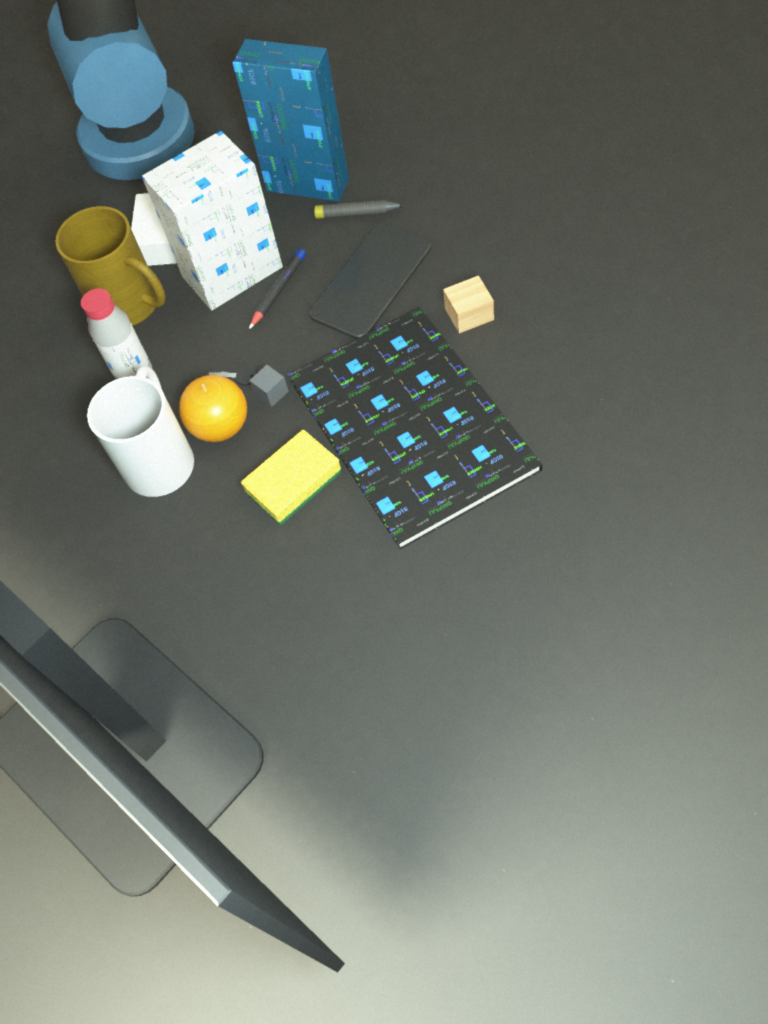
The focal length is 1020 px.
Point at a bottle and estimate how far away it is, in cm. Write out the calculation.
Pixel: (113, 334)
Edges: (95, 342), (131, 324)
Size in the image = √((131 − 95)² + (342 − 324)²) = 40 px
True size ≈ 4.1 cm
Distance from the camera = focal length × true size ÷ size in the image = 1020 × 4.1 ÷ 40 = 104.5 cm
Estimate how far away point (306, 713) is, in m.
0.922
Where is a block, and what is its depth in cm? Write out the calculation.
Pixel: (269, 385)
Edges: (257, 373), (280, 397)
Size in the image = √((280 − 257)² + (397 − 373)²) = 33 px
True size ≈ 3.5 cm
Distance from the camera = focal length × true size ÷ size in the image = 1020 × 3.5 ÷ 33 = 108.2 cm
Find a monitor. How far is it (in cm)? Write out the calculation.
Pixel: (171, 750)
Edges: (90, 863), (227, 711)
Size in the image = √((227 − 90)² + (863 − 711)²) = 205 px
True size ≈ 17.0 cm
Distance from the camera = focal length × true size ÷ size in the image = 1020 × 17.0 ÷ 205 = 84.6 cm
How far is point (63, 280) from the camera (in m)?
1.203
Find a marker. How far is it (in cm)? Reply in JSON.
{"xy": [278, 286], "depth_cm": 115.1}
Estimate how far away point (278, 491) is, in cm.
100.7
